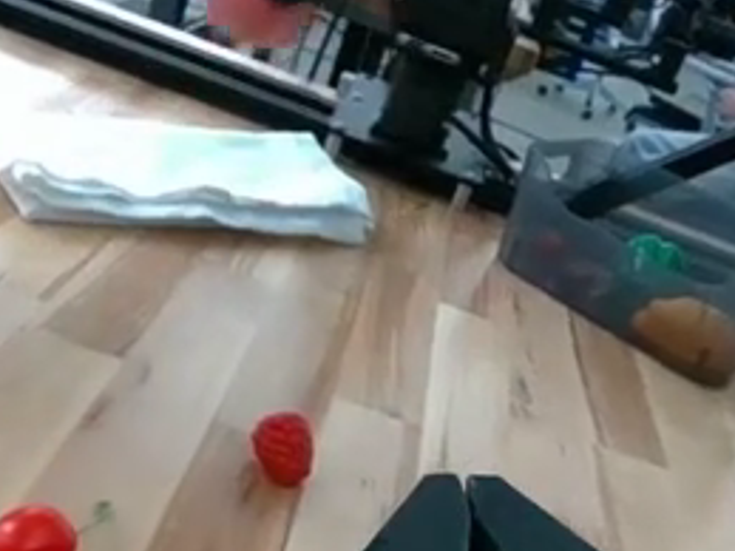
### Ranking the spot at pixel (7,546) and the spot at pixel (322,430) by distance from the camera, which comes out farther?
The spot at pixel (322,430).

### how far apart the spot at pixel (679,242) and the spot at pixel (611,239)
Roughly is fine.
5 inches.

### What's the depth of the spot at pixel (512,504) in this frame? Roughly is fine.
4 inches.

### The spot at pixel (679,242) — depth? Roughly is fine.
27 inches.

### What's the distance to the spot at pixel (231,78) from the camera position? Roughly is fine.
31 inches.

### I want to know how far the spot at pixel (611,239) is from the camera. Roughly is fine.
24 inches.

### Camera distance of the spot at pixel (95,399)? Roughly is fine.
14 inches.

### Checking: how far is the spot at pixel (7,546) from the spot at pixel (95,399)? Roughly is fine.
4 inches.

